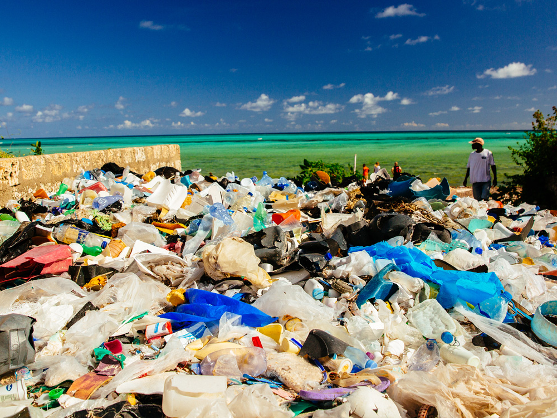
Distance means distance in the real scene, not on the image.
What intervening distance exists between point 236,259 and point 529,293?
6.30 ft

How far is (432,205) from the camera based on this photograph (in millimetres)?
4392

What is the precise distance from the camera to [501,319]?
2.24m

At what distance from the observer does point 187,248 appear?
313cm

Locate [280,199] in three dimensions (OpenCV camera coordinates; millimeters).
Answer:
(21, -112, 4770)

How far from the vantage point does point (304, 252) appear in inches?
117

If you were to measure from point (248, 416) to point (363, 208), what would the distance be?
3203 mm

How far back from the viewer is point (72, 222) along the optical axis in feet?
11.0

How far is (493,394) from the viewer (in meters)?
1.56

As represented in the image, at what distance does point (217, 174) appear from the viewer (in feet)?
56.1

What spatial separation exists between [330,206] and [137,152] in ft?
11.4

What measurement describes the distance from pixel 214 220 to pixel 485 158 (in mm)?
4945

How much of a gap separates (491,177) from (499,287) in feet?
17.3

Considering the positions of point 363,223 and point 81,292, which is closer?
point 81,292

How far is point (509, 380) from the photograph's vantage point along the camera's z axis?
5.58ft

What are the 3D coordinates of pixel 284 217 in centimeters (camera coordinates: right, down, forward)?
(6, 8, 386)

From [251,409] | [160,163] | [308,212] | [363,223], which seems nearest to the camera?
[251,409]

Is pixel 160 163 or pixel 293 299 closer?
pixel 293 299

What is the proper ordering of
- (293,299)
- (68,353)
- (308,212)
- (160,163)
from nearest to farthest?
(68,353) < (293,299) < (308,212) < (160,163)

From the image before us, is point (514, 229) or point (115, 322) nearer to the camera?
point (115, 322)

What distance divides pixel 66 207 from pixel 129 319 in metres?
2.51

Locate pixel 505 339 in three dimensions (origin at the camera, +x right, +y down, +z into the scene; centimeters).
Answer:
(116, 66, 204)

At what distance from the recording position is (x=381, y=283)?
242cm
